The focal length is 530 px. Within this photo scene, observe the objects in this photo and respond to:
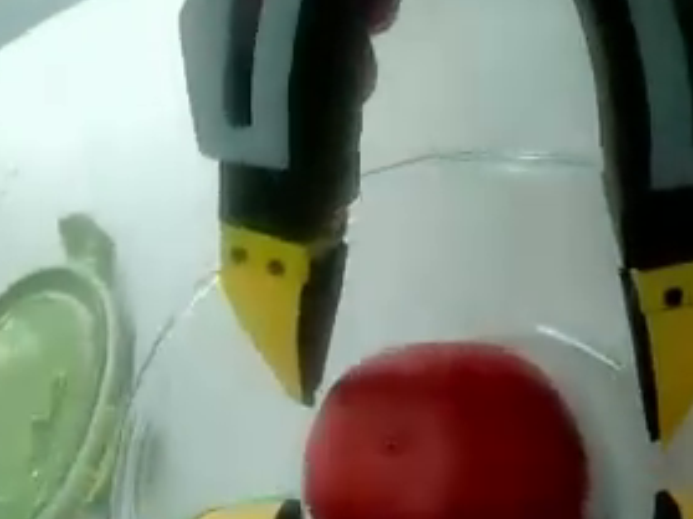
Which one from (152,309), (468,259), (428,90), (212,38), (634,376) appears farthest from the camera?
(428,90)

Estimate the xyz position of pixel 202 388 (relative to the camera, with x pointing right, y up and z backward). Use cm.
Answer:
(-5.8, -4.9, -19.7)

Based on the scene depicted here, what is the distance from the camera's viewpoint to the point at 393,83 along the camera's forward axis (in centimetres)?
28.0

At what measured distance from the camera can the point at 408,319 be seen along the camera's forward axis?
0.187 metres

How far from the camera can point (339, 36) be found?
3.69 inches

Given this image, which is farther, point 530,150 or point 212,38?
point 530,150

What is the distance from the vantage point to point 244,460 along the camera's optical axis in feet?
0.569

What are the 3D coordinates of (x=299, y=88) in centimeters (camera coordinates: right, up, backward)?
(-1.0, 3.2, -9.6)

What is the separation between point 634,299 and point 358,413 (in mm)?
65

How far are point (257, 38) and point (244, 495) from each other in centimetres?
14.2

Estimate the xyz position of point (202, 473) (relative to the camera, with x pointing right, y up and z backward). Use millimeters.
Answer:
(-55, -75, -175)

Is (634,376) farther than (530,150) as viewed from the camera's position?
No

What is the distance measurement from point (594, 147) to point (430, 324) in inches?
4.34

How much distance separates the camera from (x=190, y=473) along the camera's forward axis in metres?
0.177

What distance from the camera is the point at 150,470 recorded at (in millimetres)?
183

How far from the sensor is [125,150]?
1.095 feet

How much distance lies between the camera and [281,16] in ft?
0.290

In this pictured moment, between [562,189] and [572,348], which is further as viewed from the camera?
[562,189]

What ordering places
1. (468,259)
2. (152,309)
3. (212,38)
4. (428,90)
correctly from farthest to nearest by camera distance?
(428,90), (152,309), (468,259), (212,38)

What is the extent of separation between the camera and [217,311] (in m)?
0.218

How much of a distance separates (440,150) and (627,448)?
0.153 metres

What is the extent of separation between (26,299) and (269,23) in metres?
0.260

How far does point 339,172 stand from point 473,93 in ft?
0.575
